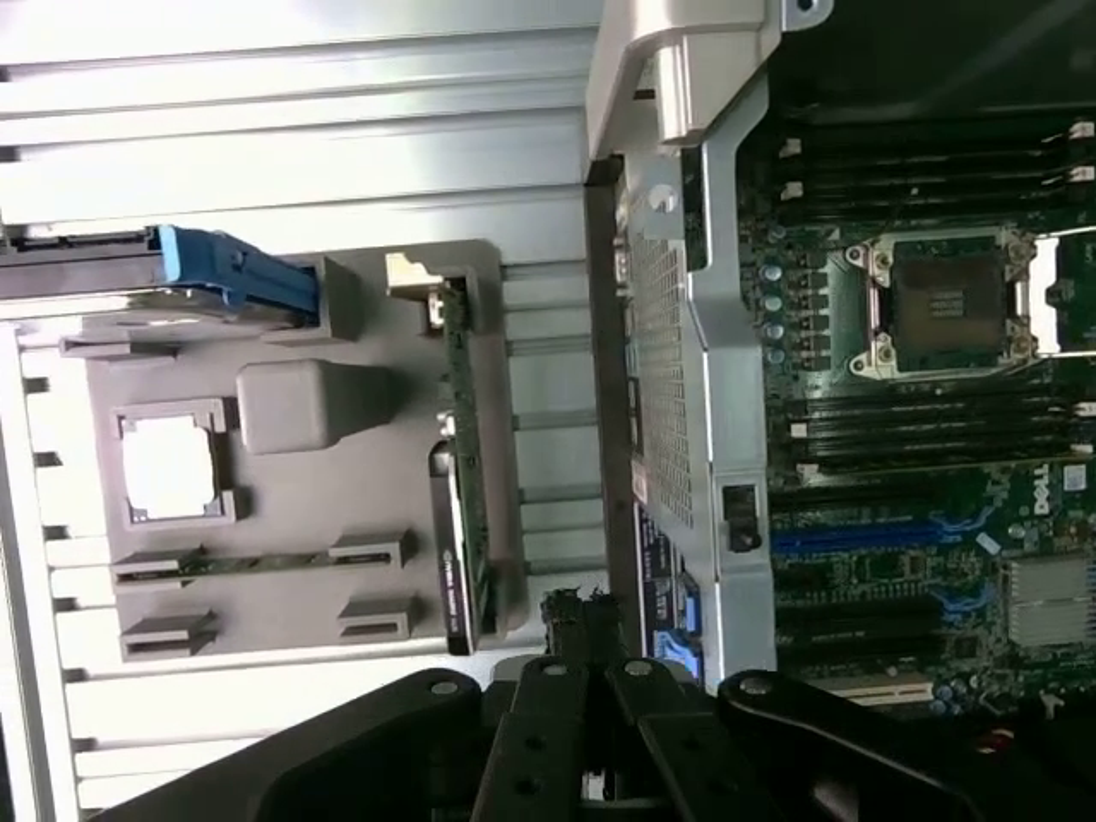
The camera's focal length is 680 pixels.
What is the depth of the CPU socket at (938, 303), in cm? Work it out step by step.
Actual size ~ 8.0 cm
Edge pixels: (869, 307), (1028, 299)
Apparent size = sqrt((1028 - 869)**2 + (307 - 299)**2) = 159 px
Distance from the camera = focal length * actual size / apparent size = 680 * 8.0 / 159 = 34.2 cm
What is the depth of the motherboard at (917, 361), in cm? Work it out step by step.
Actual size ~ 29.4 cm
Edge pixels: (917, 124), (917, 704)
Apparent size = 704 - 124 = 580 px
Distance from the camera = focal length * actual size / apparent size = 680 * 29.4 / 580 = 34.5 cm
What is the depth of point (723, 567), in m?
0.195
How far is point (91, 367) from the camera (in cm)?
34.6
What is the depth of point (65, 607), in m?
0.370
